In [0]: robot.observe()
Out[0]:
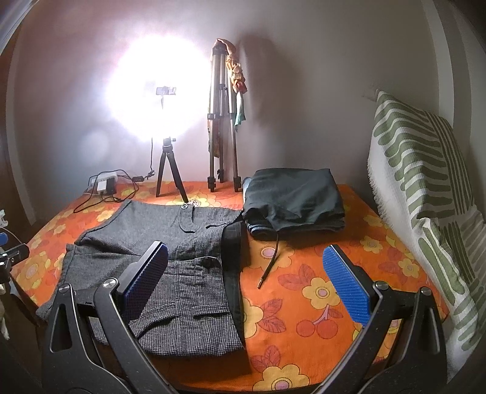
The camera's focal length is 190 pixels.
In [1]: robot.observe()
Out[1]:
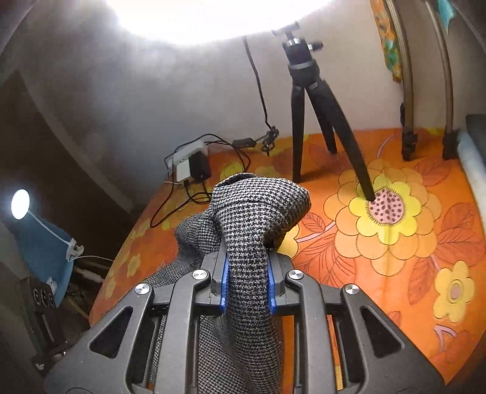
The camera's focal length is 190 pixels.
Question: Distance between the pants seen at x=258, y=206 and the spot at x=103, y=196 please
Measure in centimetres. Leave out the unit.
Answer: 168

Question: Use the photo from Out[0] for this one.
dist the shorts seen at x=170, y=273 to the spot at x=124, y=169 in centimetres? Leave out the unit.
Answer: 58

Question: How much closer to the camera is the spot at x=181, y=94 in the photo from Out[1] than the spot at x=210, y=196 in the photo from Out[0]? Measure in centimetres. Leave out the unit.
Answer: 22

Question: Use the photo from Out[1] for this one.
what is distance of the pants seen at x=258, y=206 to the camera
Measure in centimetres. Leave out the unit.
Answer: 10

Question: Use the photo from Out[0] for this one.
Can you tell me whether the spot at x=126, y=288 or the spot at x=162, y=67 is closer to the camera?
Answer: spot at x=126, y=288

